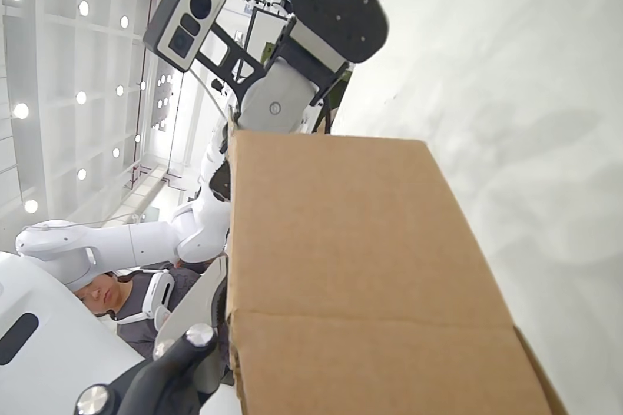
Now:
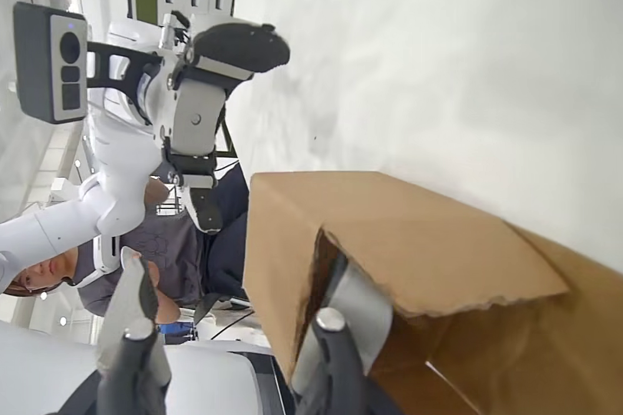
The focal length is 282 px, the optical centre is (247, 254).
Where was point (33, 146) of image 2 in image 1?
[99, 212]
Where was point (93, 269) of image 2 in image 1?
[139, 310]
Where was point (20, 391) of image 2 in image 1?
[82, 366]
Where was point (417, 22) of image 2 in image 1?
[498, 107]
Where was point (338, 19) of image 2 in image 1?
[435, 114]
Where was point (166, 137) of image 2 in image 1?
moved
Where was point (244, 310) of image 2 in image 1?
hidden
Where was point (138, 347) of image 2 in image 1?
on the gripper
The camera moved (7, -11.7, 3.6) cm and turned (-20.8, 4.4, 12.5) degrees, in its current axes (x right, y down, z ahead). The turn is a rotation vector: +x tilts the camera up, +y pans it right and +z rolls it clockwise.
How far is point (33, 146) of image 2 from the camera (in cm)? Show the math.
Same point in image 1: (99, 212)
Lens distortion: too large to triangulate
Depth ≈ 509.3 cm
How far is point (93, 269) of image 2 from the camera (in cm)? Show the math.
Same point in image 1: (139, 310)
Lens distortion: small
With the camera's turn undone = (139, 310) rotated by (20.8, -4.4, -12.5) degrees = (120, 232)
Disparity in y = 232 − 269 = -37 px
Pixels from centre = 232 − 254 = -22 px
Depth = (focal length × move down − pixels from centre × move ahead) ÷ disparity = (282 × (-11.7) − (-22) × 3.6) ÷ (-37) = (-3299.4 − (-79.2)) ÷ (-37) = -3220.2 ÷ (-37) = 87.0 cm
